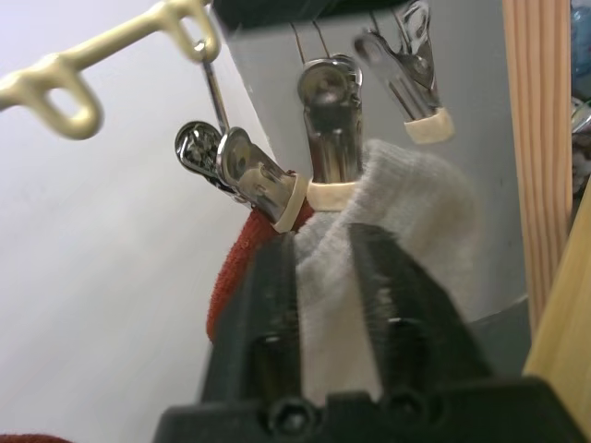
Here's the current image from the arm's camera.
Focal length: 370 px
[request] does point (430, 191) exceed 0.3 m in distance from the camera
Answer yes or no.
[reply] no
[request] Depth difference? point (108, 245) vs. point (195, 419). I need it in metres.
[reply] ~0.679 m
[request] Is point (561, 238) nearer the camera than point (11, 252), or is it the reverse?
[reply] point (561, 238)
